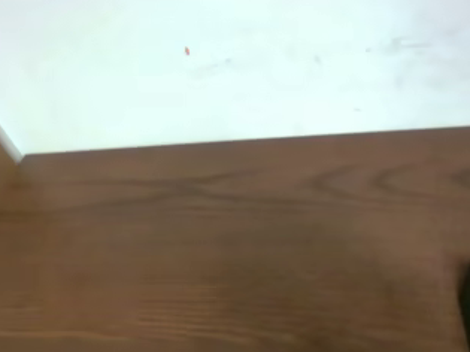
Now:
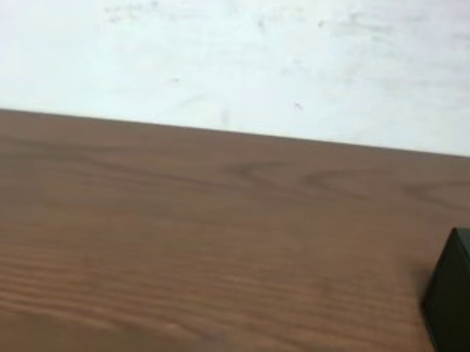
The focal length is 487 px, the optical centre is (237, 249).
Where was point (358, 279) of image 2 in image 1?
[413, 279]
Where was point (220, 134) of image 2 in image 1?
[295, 142]
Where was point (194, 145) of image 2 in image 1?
[277, 159]
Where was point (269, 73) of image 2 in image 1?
[329, 91]
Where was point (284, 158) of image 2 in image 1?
[351, 160]
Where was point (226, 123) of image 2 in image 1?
[299, 130]
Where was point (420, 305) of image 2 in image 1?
[457, 297]
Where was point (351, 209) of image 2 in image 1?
[407, 209]
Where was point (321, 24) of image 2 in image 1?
[368, 50]
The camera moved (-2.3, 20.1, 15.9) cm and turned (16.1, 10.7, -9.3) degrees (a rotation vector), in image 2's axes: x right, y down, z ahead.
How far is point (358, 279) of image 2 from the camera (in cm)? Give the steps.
In image 1: (413, 279)
Lens distortion: small
With the camera's turn undone = (413, 279) rotated by (-16.1, -10.7, 9.3) degrees = (305, 439)
Disparity in y = 439 − 279 = 160 px
Pixels from centre = 439 − 249 = 190 px
Depth = (focal length × move down − pixels from centre × move ahead) / disparity = (487 × 20.1 − 190 × 15.9) / 160 = (9788.7 − 3021) / 160 = 6767.7 / 160 = 42.3 cm
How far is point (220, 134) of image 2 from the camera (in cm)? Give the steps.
In image 1: (295, 142)
Lens distortion: small
With the camera's turn undone = (295, 142) rotated by (-16.1, -10.7, 9.3) degrees = (208, 284)
Disparity in y = 284 − 134 = 150 px
Pixels from centre = 284 − 249 = 35 px
Depth = (focal length × move down − pixels from centre × move ahead) / disparity = (487 × 20.1 − 35 × 15.9) / 150 = (9788.7 − 556.5) / 150 = 9232.2 / 150 = 61.5 cm
